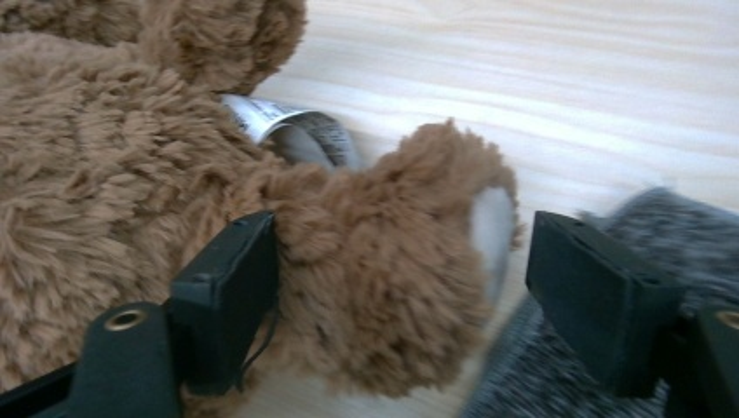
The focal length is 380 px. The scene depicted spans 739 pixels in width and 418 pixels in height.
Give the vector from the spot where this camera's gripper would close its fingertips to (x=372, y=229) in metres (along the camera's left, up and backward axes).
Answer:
(0.008, 0.000, -0.004)

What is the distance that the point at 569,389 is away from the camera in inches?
5.14

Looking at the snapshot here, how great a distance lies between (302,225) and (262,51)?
10.1 cm

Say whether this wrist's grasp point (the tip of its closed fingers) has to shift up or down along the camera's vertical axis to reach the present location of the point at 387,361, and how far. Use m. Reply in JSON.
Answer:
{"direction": "down", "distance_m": 0.039}

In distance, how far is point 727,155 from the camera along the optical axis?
161mm

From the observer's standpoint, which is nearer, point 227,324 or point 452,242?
point 227,324

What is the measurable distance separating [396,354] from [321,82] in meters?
0.15

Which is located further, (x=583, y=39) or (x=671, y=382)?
(x=583, y=39)

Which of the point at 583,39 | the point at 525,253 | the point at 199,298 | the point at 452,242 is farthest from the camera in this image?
the point at 583,39

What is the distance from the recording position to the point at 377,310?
111mm

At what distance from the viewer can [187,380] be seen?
2.67 inches

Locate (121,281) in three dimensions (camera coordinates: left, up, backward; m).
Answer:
(0.060, -0.018, -0.092)

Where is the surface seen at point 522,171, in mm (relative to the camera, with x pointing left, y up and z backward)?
(-71, 17, -176)

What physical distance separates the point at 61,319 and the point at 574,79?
21.6 centimetres

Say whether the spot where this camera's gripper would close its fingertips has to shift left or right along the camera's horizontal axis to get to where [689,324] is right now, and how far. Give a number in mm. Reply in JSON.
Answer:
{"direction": "right", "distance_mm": 46}

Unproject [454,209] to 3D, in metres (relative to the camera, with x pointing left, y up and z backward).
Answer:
(-0.025, 0.000, -0.111)

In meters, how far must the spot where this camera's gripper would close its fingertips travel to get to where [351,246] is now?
0.01

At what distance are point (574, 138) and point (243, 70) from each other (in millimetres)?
152

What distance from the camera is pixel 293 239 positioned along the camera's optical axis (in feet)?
0.31

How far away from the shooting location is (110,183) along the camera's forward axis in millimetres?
112

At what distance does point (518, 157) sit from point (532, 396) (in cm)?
10.2

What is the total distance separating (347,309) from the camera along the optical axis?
11.4 centimetres

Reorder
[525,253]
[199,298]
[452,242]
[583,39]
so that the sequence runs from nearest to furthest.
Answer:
[199,298] → [452,242] → [525,253] → [583,39]

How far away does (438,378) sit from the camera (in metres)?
0.09

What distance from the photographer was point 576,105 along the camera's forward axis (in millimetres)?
180

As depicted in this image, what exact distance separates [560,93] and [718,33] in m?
0.08

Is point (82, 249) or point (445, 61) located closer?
point (82, 249)
